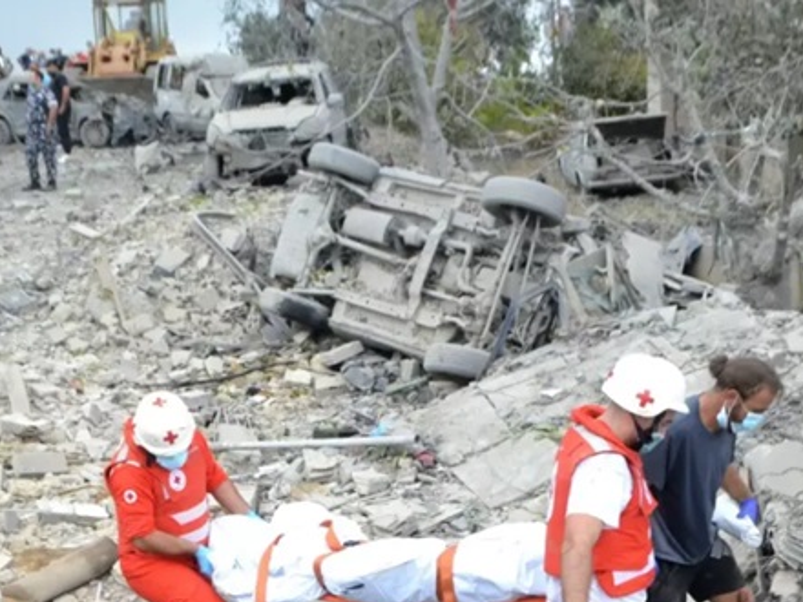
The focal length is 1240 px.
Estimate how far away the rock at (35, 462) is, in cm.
866.4
